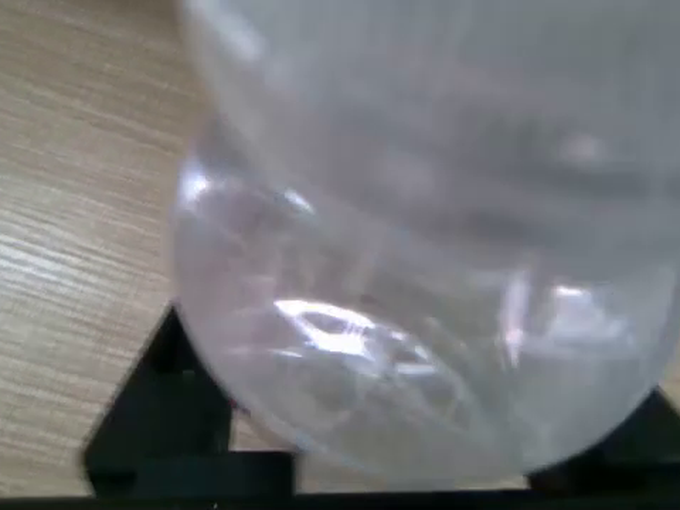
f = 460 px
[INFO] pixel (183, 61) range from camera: 0.23 m
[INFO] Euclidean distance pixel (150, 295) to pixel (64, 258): 0.04 m
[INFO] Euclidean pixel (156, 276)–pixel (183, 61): 0.12 m
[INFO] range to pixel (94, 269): 0.19 m
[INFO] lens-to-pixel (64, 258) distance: 0.19 m
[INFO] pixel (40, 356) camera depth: 0.17 m
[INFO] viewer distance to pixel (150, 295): 0.19 m
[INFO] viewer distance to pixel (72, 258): 0.19 m
